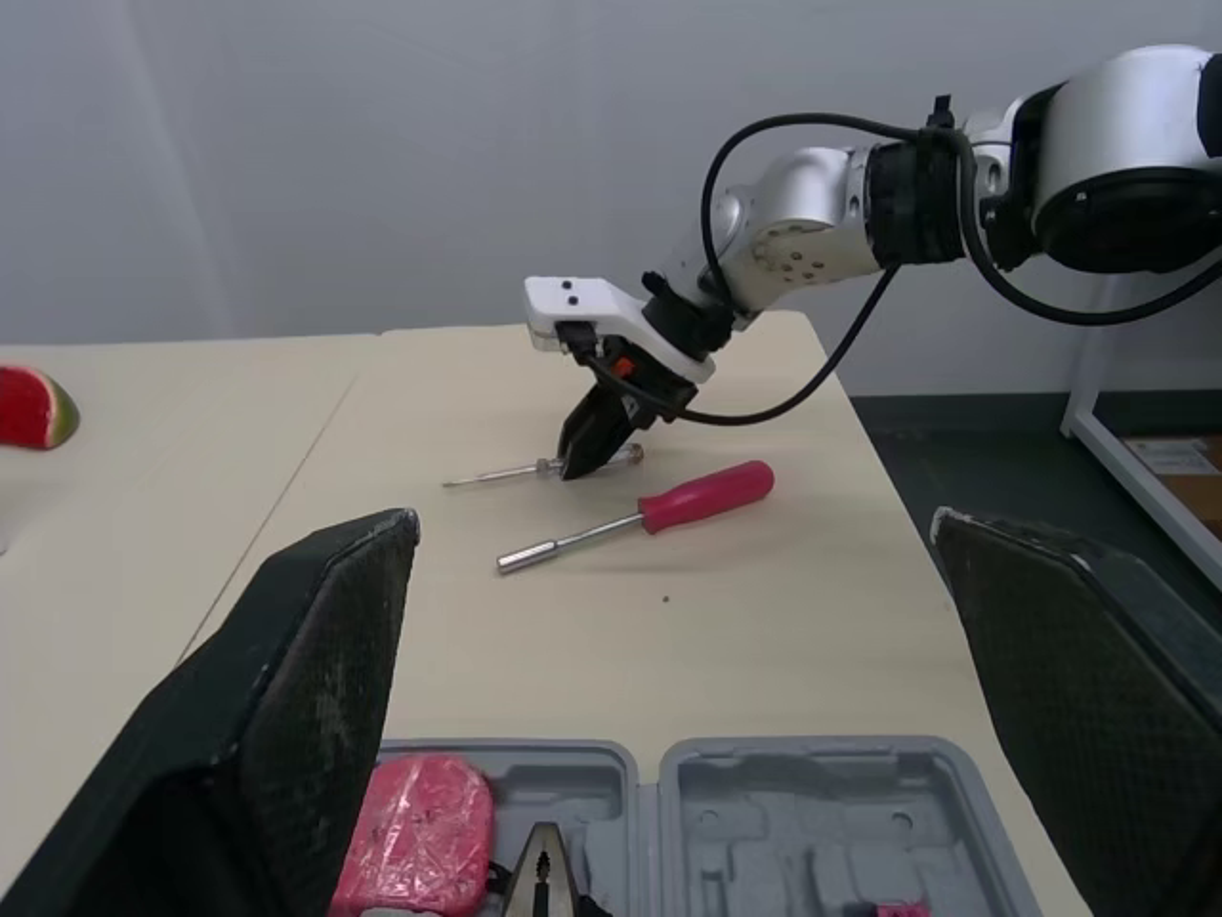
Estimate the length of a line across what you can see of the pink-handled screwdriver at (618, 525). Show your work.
Physical size ≈ 16.7 cm
Endpoints: (498, 566), (771, 474)
Apparent size = sqrt((771 - 498)^2 + (566 - 474)^2) = 288 px
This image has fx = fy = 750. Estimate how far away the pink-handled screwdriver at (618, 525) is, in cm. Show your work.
Distance from the camera = focal length * physical size / apparent size = 750 * 16.7 / 288 = 43.5 cm
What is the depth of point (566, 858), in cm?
26.1
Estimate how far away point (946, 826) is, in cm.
27.1
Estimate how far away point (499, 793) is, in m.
0.290
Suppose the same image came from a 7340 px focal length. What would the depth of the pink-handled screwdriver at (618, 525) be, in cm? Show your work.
Distance from the camera = focal length * physical size / apparent size = 7340 * 16.7 / 288 = 425.6 cm
